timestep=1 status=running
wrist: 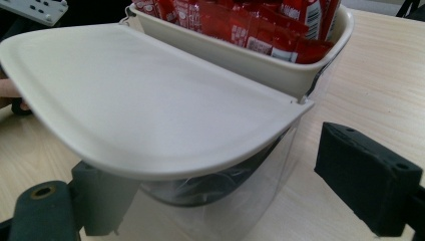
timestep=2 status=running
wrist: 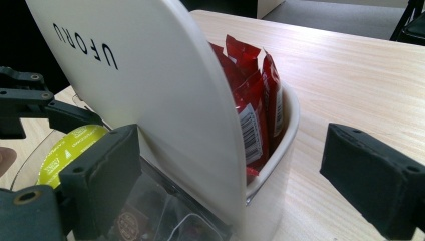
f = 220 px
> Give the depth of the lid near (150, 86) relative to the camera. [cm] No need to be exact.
7
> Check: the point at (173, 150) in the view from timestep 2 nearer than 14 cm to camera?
Yes.
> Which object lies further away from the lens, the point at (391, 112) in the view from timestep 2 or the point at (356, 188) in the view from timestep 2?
point at (391, 112) in the view from timestep 2
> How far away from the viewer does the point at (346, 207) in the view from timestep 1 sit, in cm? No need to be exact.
18
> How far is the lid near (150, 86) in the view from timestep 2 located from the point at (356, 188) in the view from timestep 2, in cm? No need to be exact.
8
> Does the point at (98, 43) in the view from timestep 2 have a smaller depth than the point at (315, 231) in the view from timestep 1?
Yes.
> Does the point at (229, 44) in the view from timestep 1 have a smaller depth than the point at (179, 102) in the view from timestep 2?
No.
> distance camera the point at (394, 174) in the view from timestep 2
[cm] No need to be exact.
6
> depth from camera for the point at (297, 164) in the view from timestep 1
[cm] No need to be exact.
22
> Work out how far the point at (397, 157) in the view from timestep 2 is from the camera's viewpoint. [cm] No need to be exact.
7
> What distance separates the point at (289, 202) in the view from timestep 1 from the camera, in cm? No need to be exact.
19
